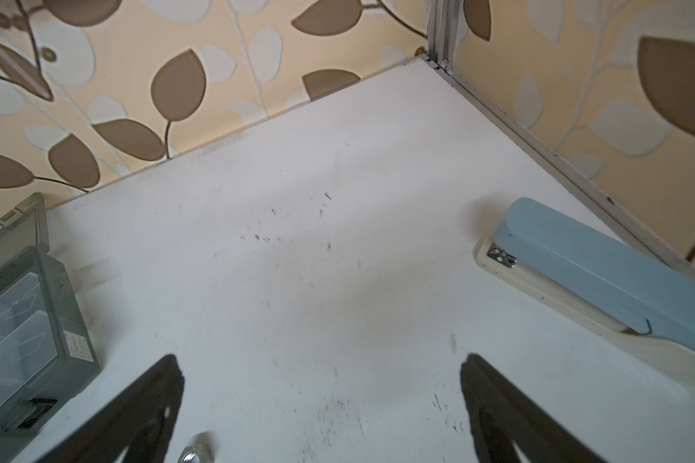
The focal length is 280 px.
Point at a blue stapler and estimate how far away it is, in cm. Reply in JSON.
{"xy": [652, 309], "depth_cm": 17.5}
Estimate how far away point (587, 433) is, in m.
0.187
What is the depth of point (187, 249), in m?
0.365
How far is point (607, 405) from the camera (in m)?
0.192
